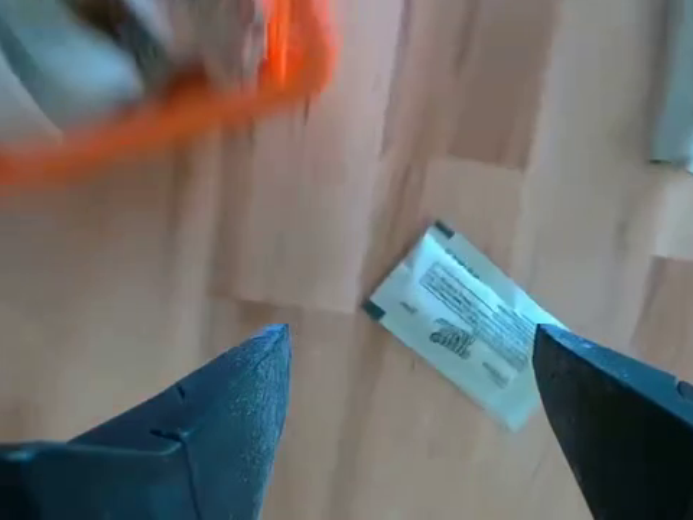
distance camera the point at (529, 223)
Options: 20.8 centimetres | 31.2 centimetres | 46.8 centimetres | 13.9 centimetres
13.9 centimetres
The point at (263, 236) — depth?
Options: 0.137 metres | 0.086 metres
0.137 metres
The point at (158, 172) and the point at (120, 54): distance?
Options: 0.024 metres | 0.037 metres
0.037 metres
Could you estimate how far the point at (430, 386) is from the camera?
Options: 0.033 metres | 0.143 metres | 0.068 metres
0.143 metres
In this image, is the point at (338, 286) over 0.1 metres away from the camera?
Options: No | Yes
Yes
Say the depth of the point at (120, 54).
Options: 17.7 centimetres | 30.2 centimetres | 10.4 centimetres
10.4 centimetres
